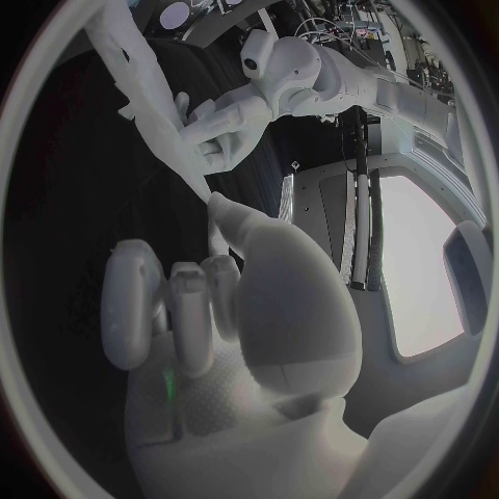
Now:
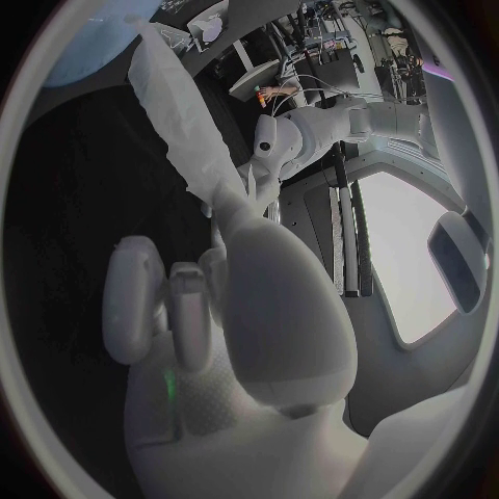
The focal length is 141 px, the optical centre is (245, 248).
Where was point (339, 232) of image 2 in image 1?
[352, 220]
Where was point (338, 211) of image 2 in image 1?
[354, 198]
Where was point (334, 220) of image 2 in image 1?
[348, 208]
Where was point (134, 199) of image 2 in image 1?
[144, 155]
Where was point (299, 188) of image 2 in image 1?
[316, 174]
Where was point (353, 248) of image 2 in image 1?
[365, 239]
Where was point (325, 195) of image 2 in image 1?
[343, 185]
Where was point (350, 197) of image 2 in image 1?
[369, 185]
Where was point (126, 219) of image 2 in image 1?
[134, 174]
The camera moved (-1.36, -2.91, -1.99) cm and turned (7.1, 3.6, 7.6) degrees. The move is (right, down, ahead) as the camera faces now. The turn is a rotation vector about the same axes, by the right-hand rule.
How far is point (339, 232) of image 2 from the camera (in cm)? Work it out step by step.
In image 1: (352, 220)
Lens distortion: too large to triangulate
Depth by eye ≈ 45.3 cm
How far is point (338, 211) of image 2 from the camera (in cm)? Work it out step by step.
In image 1: (354, 198)
Lens distortion: too large to triangulate
Depth by eye ≈ 47.7 cm
